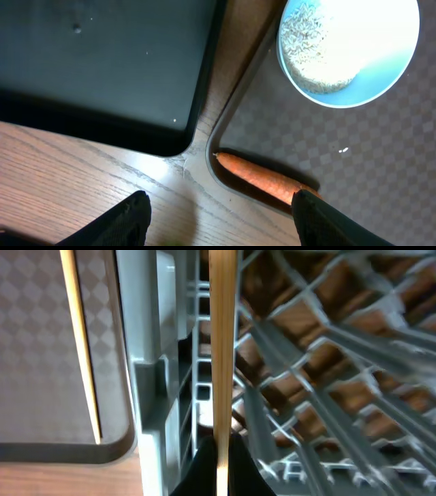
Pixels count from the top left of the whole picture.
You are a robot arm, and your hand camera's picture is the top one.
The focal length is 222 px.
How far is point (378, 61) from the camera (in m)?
0.209
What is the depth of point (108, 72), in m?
0.221
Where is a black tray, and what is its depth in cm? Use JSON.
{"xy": [102, 68], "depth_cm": 22.0}
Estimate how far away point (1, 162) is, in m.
0.238
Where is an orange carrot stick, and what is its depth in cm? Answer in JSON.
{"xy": [262, 179], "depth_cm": 23.5}
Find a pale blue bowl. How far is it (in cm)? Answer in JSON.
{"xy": [348, 47], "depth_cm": 21.7}
